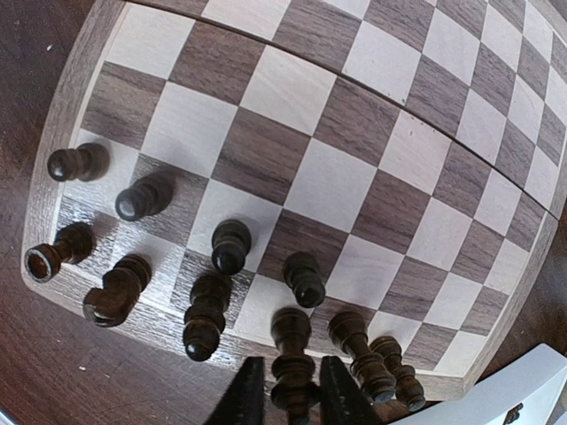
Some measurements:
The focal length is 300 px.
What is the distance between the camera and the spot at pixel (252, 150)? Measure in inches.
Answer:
Approx. 4.4 in.
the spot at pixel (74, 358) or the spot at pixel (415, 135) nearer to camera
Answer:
The spot at pixel (415, 135).
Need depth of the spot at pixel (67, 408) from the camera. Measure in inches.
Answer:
Approx. 5.9 in.
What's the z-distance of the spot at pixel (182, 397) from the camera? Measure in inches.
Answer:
Approx. 6.2 in.
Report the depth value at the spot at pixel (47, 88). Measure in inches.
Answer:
Approx. 4.5 in.
